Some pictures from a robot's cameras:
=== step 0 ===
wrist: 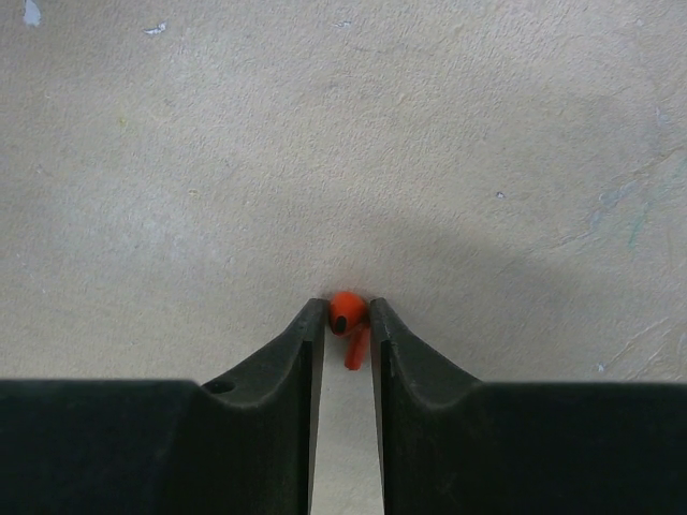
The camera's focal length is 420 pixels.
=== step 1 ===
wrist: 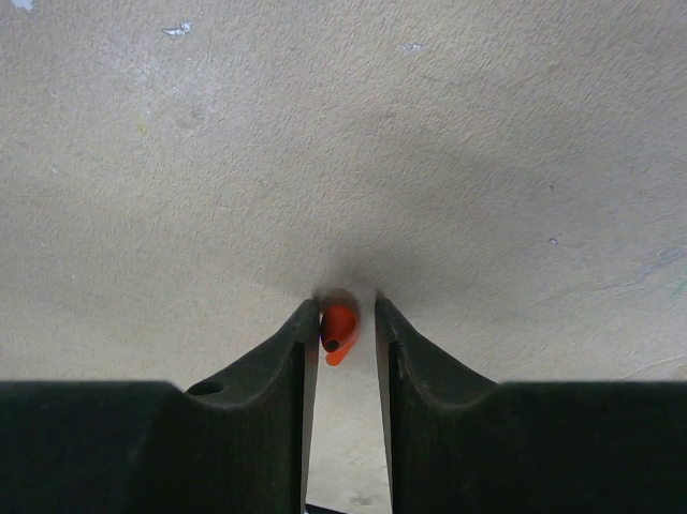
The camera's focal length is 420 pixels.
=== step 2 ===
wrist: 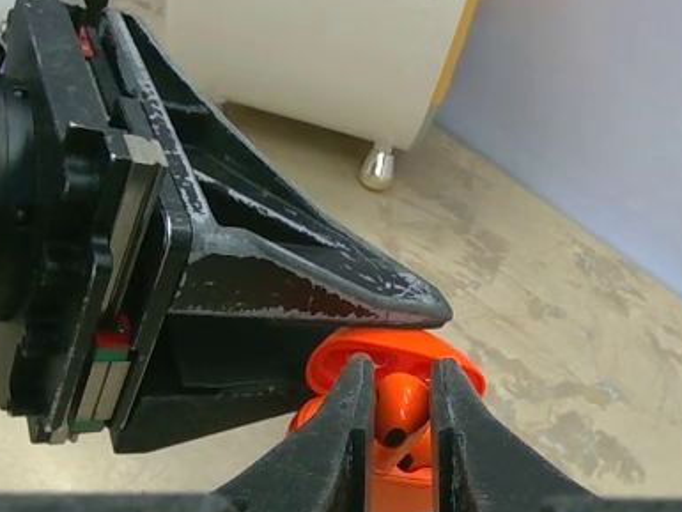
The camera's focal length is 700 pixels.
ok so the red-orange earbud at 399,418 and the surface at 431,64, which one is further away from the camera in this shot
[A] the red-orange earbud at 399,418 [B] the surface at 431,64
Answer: B
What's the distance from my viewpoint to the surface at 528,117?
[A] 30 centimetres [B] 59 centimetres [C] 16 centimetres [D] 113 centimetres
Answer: B
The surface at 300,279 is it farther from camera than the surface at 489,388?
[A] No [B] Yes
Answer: A
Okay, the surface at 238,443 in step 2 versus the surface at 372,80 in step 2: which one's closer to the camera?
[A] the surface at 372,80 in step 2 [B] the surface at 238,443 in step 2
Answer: B
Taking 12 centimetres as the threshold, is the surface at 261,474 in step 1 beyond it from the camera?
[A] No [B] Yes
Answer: A
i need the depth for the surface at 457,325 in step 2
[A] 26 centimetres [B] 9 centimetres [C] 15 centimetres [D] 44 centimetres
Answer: D
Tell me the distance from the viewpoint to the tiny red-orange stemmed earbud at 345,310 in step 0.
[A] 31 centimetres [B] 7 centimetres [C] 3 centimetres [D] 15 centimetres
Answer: D
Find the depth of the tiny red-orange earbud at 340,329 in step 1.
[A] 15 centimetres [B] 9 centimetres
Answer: A
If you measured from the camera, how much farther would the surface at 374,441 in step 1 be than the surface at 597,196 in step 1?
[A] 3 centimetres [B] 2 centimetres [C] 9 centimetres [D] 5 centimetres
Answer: C
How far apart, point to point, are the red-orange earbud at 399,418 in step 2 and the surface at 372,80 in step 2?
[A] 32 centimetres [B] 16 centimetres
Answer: A
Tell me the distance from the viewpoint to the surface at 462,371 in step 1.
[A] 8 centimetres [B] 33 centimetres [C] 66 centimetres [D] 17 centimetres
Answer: A
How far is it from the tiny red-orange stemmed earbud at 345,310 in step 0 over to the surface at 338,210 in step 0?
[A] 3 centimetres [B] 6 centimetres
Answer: A
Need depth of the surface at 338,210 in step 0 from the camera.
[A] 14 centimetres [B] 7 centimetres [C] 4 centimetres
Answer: A
